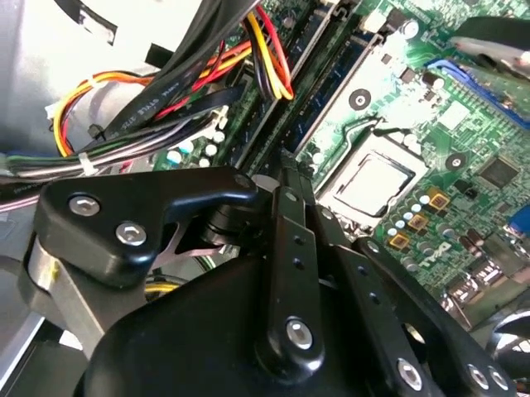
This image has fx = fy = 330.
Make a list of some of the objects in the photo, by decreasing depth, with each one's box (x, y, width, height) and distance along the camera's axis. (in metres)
green computer motherboard: [207, 0, 323, 328]; 0.187 m
black cable bundle: [0, 117, 212, 96]; 0.114 m
yellow and red wire: [52, 6, 242, 150]; 0.104 m
black cable bundle: [243, 18, 32, 82]; 0.104 m
black cable bundle: [105, 0, 153, 139]; 0.092 m

